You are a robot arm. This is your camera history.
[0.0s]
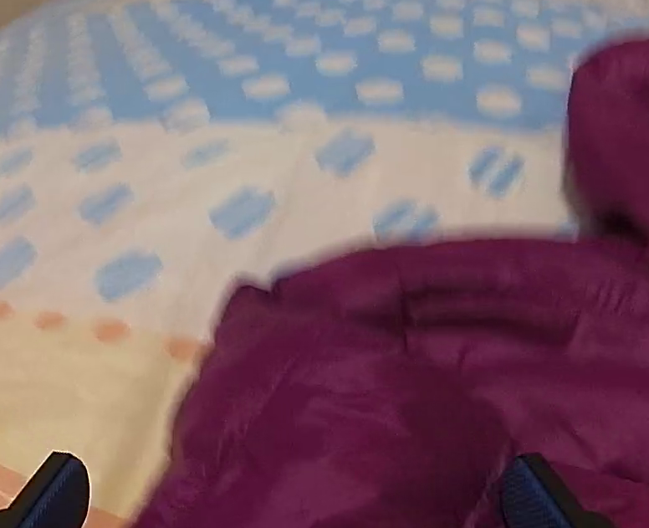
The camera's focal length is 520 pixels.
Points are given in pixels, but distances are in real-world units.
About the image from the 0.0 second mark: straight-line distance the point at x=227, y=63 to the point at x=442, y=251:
28 centimetres
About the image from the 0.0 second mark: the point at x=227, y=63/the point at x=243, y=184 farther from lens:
The point at x=227, y=63
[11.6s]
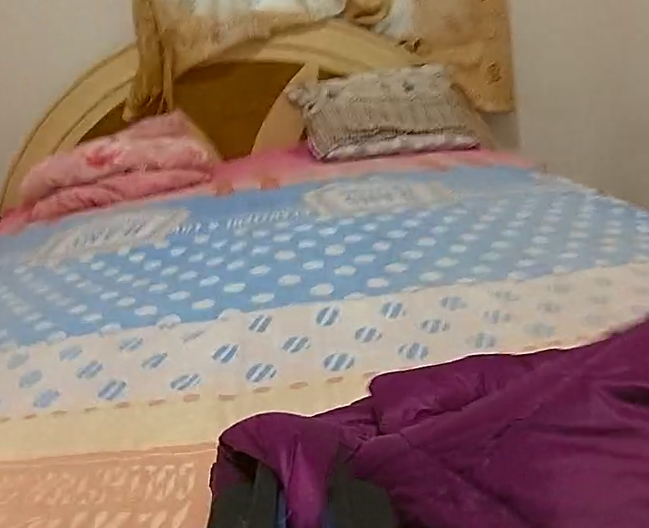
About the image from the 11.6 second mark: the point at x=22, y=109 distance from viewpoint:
159 centimetres
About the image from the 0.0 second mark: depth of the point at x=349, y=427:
11 centimetres
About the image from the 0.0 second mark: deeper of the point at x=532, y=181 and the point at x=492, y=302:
The point at x=532, y=181
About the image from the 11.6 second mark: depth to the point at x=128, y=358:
50 centimetres
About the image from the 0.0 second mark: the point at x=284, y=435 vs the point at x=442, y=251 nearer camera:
The point at x=284, y=435
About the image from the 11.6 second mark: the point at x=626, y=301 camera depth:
54 centimetres
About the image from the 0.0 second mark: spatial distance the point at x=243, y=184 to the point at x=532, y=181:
14 centimetres
